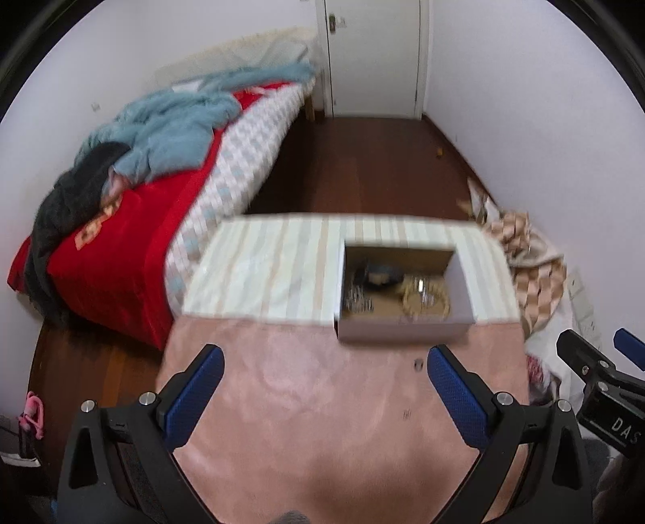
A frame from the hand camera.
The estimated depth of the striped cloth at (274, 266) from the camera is 40.9cm.
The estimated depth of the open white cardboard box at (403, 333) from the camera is 29.7cm.
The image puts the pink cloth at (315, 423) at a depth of 26.6cm.
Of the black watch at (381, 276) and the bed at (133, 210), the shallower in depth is the black watch.
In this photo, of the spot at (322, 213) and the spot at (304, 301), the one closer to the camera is the spot at (304, 301).
